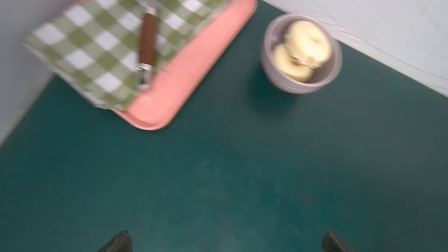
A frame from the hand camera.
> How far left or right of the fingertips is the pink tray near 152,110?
left 10.8 centimetres
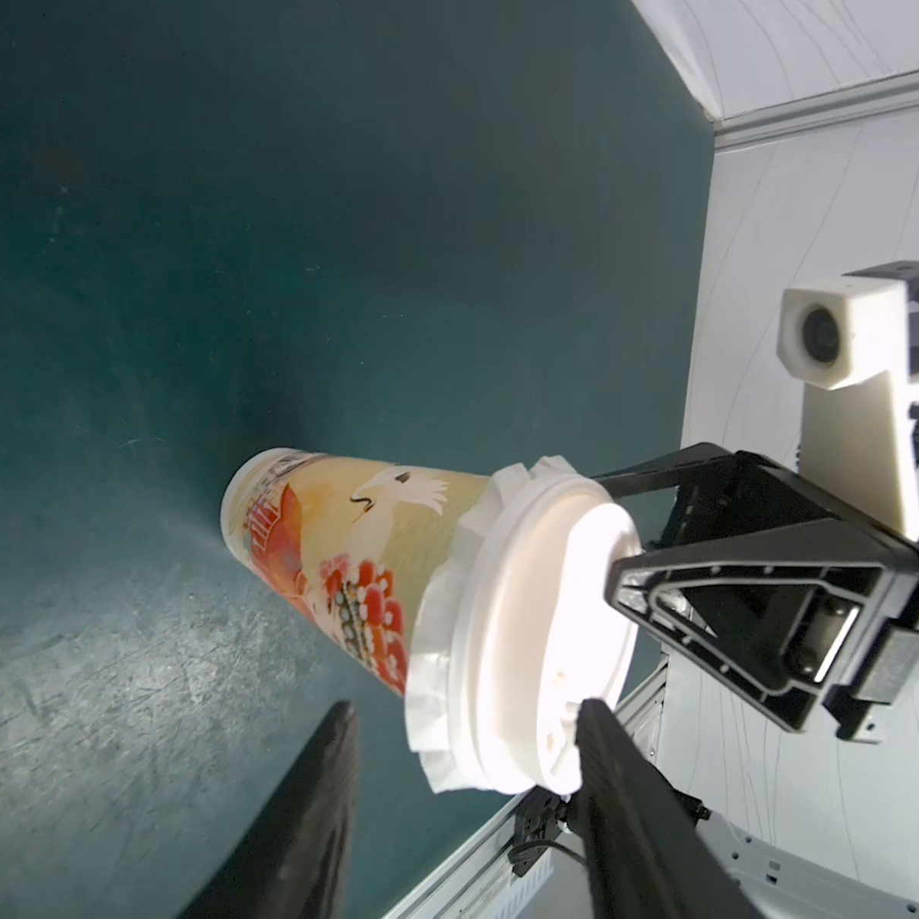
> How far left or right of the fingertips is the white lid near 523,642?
right 1.4 centimetres
